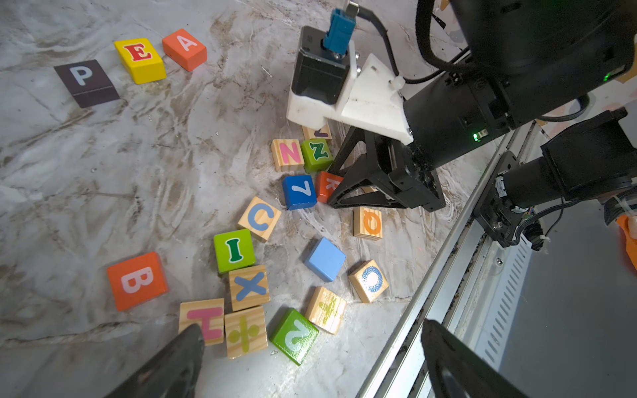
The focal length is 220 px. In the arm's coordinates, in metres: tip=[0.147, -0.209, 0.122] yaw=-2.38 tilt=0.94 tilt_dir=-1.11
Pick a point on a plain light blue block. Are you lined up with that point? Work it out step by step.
Plain light blue block: pixel (326, 260)
Spot straight below the gripper: (268, 323)
Offset right in the picture ≈ 0.050 m
Offset up in the picture ≈ 0.050 m
Picture right, in the arm's axes = (cos(yaw), sin(yaw)) = (cos(-2.38), sin(-2.38)) = (-0.724, -0.690)
Picture up, in the arm's axes = (-sin(yaw), cos(yaw)) = (0.690, -0.724)
Move = offset right × picture right + offset up × picture up = 0.050 × (-0.724, -0.690) + 0.050 × (0.690, -0.724) = (-0.002, -0.071) m
Target = tip + move = (0.147, -0.209) + (-0.002, -0.071) = (0.145, -0.280) m
Distance to move = √((-0.002)² + (-0.071)²) = 0.071 m
Lined up (within 0.02 m)? 0.071 ≥ 0.02, so no
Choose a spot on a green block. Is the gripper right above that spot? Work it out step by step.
Green block: pixel (295, 335)
Spot straight below the gripper: (268, 323)
Offset right in the picture ≈ 0.022 m
Offset up in the picture ≈ -0.009 m
Picture right, in the arm's axes = (cos(yaw), sin(yaw)) = (cos(-2.38), sin(-2.38)) = (-0.724, -0.690)
Picture up, in the arm's axes = (-sin(yaw), cos(yaw)) = (0.690, -0.724)
Move = offset right × picture right + offset up × picture up = 0.022 × (-0.724, -0.690) + (-0.009) × (0.690, -0.724) = (-0.022, -0.009) m
Target = tip + move = (0.147, -0.209) + (-0.022, -0.009) = (0.125, -0.218) m
Distance to move = √((-0.022)² + (-0.009)²) = 0.024 m
Lined up (within 0.02 m)? 0.024 ≥ 0.02, so no
